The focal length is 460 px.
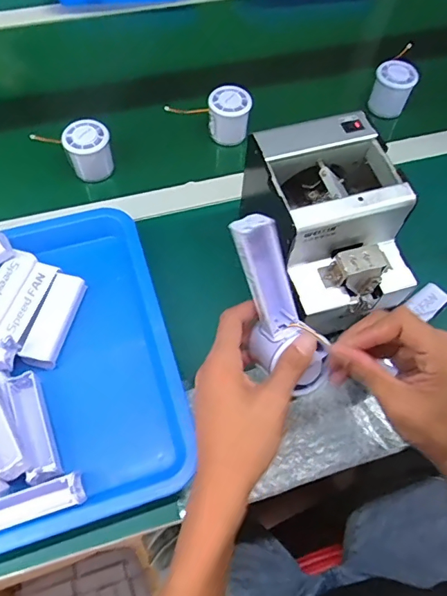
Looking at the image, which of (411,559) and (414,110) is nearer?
(411,559)

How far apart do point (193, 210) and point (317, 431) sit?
0.31m

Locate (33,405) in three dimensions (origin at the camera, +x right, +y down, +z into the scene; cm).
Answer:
(-19.0, 10.7, 46.3)

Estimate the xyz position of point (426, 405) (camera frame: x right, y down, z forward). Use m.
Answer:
(0.148, 0.078, 0.337)

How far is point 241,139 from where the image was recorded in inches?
26.58

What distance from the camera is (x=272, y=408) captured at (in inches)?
12.90

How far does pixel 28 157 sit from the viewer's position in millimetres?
714

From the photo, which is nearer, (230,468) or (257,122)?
(230,468)

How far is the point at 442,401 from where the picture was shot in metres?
0.33

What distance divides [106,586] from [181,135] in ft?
2.89

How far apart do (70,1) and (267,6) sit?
14.31 inches

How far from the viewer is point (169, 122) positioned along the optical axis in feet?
2.14

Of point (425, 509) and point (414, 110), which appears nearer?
point (425, 509)

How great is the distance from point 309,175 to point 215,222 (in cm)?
15.2

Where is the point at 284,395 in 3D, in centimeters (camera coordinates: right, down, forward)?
(4.4, 7.0, 33.3)

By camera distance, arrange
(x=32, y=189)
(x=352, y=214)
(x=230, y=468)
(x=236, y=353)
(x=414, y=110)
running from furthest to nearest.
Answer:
(x=414, y=110)
(x=32, y=189)
(x=352, y=214)
(x=236, y=353)
(x=230, y=468)

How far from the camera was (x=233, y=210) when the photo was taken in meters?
0.59

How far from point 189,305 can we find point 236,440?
1.026 ft

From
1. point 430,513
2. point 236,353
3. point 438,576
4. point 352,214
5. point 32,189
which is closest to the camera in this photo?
point 236,353

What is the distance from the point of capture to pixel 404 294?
0.48 meters

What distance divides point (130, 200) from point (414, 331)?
41.4cm

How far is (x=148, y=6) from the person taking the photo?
0.88m

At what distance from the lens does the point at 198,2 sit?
3.023 feet
